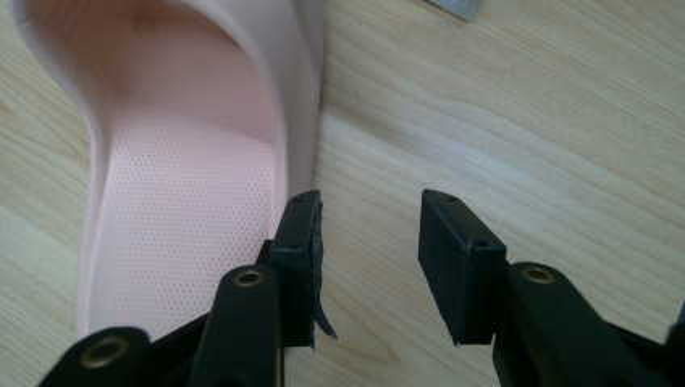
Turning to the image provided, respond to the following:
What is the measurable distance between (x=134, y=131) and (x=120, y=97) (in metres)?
0.02

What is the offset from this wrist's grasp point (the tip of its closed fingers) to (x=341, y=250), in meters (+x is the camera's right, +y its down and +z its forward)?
(-0.009, 0.021, 0.053)

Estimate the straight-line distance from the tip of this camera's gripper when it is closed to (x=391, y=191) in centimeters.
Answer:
6.1

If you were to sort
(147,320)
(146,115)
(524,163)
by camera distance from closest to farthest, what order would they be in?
(147,320) → (146,115) → (524,163)

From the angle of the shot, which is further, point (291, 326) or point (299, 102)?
point (299, 102)

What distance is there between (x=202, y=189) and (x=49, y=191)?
3.65 inches

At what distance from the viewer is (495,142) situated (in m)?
0.18

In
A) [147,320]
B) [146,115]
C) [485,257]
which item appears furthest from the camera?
[146,115]

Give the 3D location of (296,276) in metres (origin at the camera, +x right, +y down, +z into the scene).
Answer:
(-0.010, 0.017, 0.074)

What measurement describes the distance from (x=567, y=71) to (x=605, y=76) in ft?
0.06

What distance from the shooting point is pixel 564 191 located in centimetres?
17.1

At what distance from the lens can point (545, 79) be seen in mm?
183

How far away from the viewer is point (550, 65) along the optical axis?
18.5cm

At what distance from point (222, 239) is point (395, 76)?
11.9cm

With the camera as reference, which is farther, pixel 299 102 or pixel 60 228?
pixel 60 228

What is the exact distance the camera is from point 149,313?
0.430ft

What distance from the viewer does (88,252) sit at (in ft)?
0.45

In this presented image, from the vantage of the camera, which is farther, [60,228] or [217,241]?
[60,228]

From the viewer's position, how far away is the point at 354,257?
0.540 feet

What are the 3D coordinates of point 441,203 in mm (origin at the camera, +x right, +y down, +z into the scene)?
(26, 3, 93)

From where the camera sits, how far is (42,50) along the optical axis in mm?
118

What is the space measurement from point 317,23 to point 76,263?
0.16m

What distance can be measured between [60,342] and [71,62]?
0.12 metres

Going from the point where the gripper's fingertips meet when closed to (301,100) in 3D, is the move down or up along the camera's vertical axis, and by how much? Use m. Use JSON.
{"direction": "up", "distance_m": 0.045}

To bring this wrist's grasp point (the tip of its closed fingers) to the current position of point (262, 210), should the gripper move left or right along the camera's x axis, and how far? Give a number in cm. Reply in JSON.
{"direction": "left", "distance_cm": 4.1}

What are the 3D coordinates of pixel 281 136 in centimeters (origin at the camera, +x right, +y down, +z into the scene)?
(-2.3, -2.2, 13.8)

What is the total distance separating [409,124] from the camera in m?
0.18
